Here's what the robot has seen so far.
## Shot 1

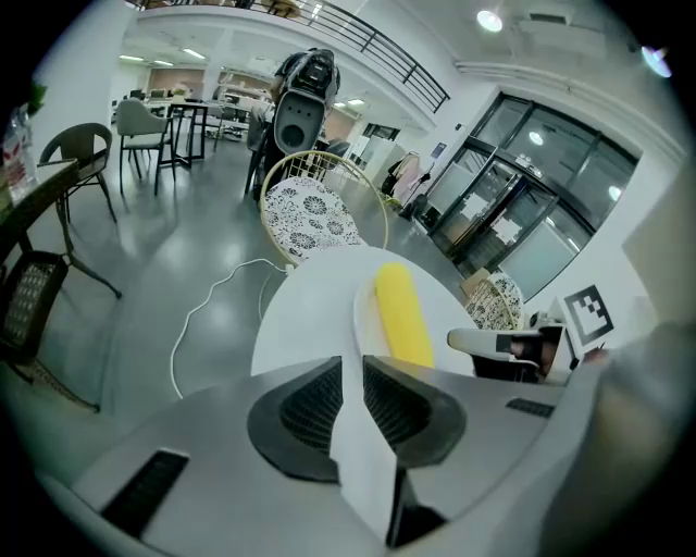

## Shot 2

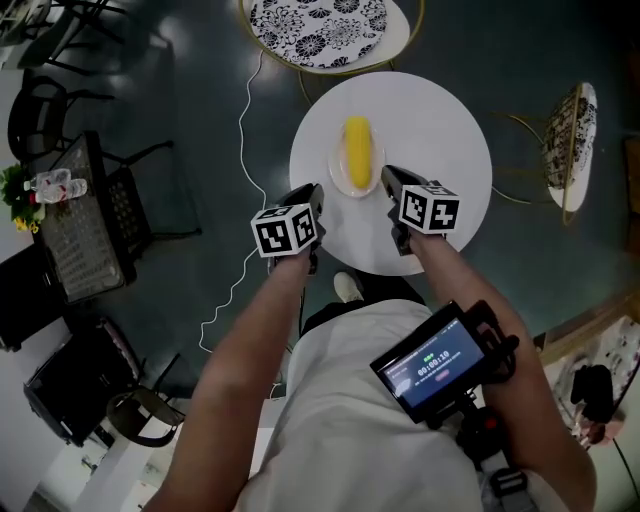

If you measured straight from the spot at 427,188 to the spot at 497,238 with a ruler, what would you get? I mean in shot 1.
7.2 feet

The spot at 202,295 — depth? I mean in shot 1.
2.2 feet

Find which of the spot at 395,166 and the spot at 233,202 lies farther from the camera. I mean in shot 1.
The spot at 395,166

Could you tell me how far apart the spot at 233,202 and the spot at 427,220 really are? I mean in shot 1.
14.0 feet

